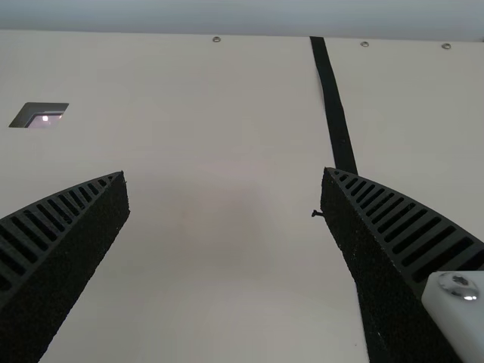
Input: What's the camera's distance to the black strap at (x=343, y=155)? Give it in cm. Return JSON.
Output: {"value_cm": 36.2}
